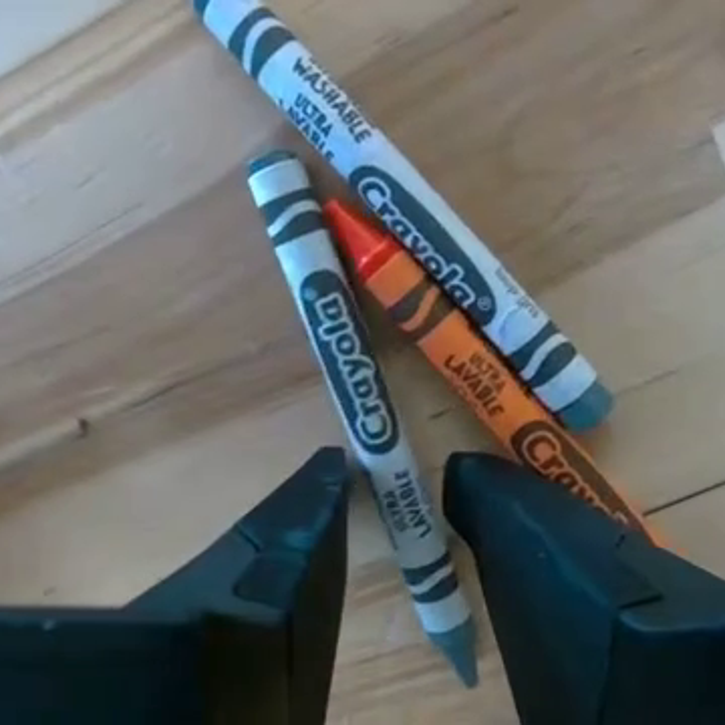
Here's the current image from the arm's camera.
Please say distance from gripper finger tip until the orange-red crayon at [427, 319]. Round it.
~3 cm
